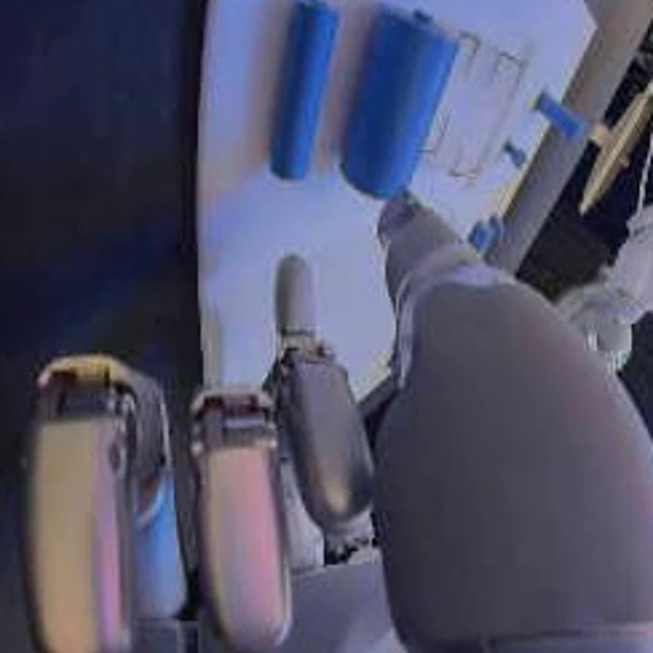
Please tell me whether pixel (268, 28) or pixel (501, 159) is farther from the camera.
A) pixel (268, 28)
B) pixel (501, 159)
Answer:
B
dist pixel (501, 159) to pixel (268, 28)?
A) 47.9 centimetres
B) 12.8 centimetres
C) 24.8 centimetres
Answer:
C
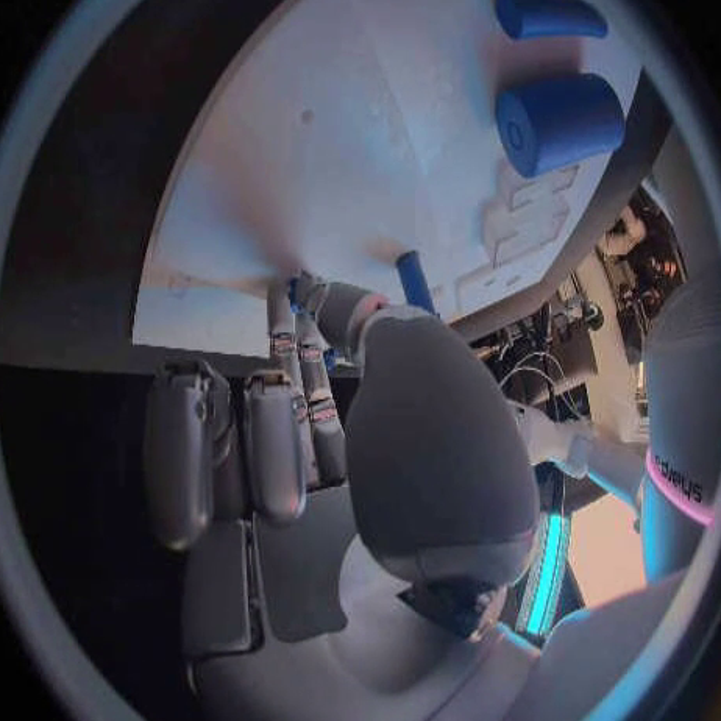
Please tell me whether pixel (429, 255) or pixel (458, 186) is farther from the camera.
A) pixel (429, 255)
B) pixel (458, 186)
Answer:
A
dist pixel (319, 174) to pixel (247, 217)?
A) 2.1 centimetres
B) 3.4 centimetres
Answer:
B
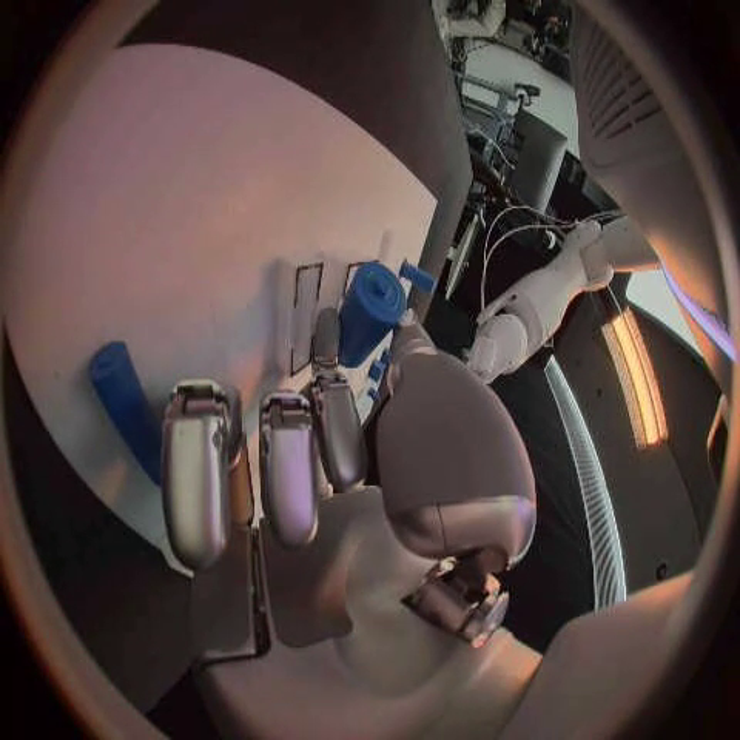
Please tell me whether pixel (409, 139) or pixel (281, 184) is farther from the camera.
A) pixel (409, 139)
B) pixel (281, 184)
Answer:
A
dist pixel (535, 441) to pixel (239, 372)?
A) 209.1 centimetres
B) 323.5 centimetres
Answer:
A
